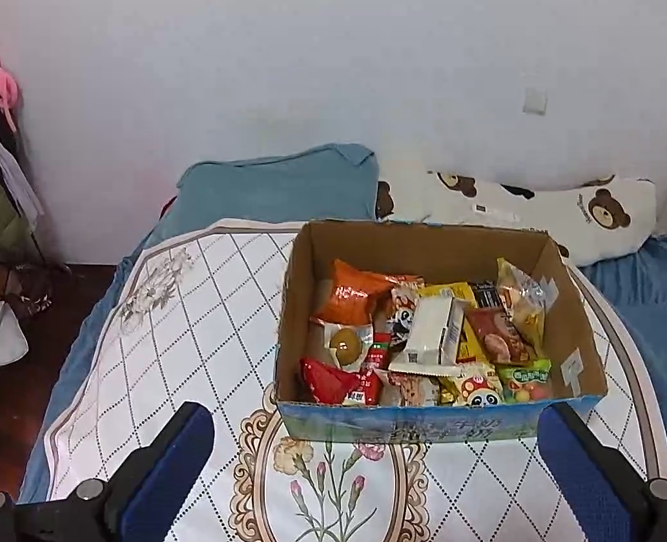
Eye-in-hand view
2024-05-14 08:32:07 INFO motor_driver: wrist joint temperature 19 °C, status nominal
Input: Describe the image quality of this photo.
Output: The photo is evenly lit but somewhat soft, with fine details and small print blurred.
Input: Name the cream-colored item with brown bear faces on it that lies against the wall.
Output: a pillow
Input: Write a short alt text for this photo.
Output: An open cardboard box of assorted packaged snacks sits on a patterned cloth between two gripper fingers.
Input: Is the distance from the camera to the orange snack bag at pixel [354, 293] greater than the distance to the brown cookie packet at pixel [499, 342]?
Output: Yep.
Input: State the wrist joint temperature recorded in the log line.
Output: The log line records a wrist joint temperature of 19 °C.
